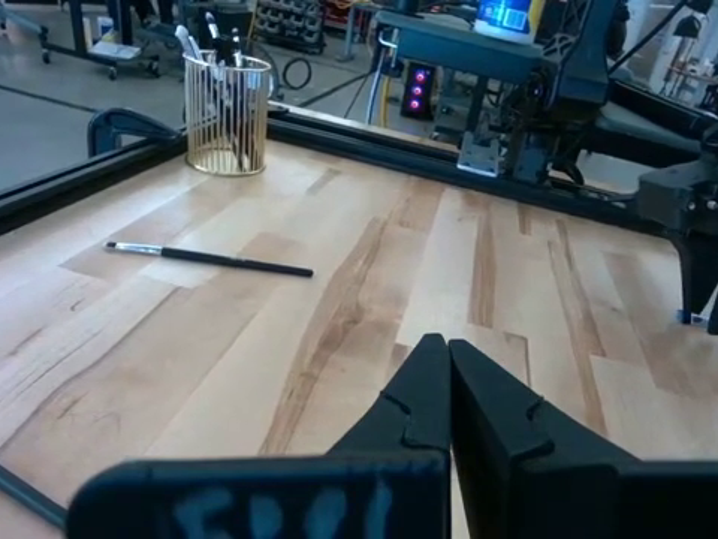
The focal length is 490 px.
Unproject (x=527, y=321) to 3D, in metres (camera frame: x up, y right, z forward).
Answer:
(-0.038, 0.125, 0.349)

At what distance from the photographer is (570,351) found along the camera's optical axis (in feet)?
1.060

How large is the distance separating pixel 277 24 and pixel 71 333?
479.9 cm

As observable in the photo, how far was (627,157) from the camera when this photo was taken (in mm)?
792

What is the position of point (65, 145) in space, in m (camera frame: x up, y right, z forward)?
(0.617, -1.459, 2.572)

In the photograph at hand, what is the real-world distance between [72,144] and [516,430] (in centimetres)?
300.4

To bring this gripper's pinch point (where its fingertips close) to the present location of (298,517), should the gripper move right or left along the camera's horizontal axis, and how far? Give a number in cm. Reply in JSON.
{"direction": "left", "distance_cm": 2.6}

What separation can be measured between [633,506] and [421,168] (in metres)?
0.563

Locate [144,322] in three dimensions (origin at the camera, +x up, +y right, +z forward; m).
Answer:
(-0.031, -0.122, 0.291)

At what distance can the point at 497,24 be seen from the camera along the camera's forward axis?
788 millimetres

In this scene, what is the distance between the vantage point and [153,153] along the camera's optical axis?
48.3cm

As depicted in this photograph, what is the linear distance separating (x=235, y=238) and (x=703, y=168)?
350mm

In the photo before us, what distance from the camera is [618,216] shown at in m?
0.539

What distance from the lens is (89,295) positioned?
0.304m

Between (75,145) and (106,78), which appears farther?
(106,78)

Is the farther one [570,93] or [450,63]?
[450,63]

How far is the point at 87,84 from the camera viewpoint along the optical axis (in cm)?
353.8

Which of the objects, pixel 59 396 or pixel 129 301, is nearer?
pixel 59 396

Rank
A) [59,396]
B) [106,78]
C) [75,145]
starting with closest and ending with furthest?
1. [59,396]
2. [75,145]
3. [106,78]

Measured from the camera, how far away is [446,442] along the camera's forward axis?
63mm

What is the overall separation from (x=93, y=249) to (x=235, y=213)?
0.375 ft

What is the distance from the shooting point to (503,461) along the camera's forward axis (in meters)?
0.063

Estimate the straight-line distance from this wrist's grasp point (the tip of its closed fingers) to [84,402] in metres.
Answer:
0.200

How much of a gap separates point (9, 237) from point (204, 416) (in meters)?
0.212

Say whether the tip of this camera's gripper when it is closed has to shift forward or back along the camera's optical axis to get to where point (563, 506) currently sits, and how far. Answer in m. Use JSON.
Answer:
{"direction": "back", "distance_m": 0.062}

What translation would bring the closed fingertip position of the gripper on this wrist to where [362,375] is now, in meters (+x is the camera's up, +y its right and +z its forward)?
(-0.040, -0.019, 0.169)

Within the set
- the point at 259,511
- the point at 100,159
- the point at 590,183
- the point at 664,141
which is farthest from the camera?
the point at 664,141
